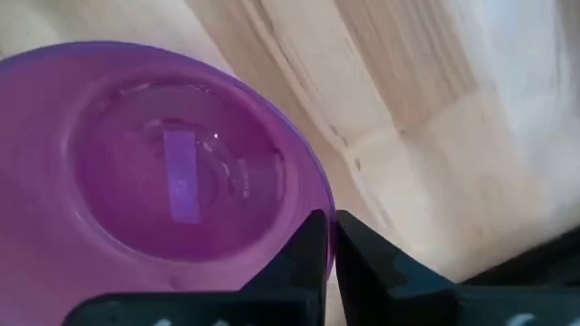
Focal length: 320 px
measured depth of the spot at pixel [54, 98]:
11.9 centimeters
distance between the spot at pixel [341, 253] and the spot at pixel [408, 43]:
8.9 centimeters
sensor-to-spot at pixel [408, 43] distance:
12.7 centimeters
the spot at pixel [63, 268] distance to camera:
13.1 centimeters
